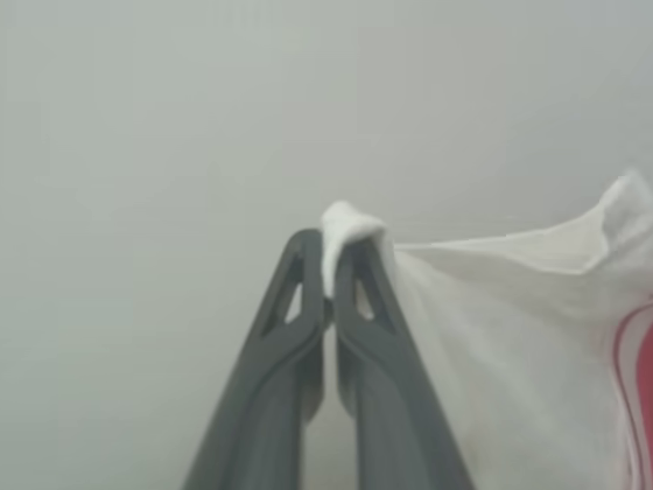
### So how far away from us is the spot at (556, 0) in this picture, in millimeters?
657 mm.

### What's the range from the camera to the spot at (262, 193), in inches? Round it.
24 in.

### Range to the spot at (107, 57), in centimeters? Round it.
56 cm.

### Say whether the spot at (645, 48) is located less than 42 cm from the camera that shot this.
No.

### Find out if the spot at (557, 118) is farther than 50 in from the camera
No.

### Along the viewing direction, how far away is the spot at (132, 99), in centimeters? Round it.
57 cm.

